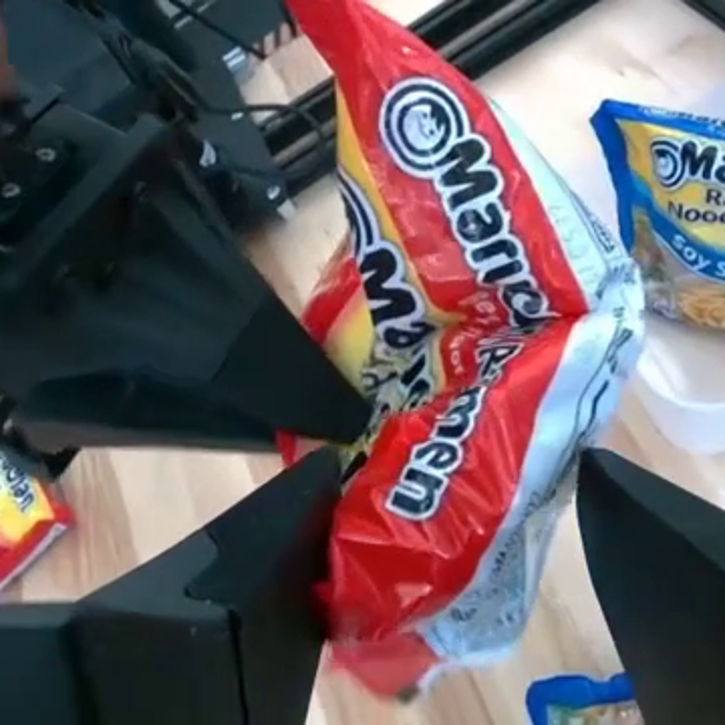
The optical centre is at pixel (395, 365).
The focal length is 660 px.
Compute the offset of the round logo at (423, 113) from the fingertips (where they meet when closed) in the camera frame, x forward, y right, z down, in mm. (-1, -7, -61)
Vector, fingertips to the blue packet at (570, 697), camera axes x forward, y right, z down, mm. (160, 60, 118)
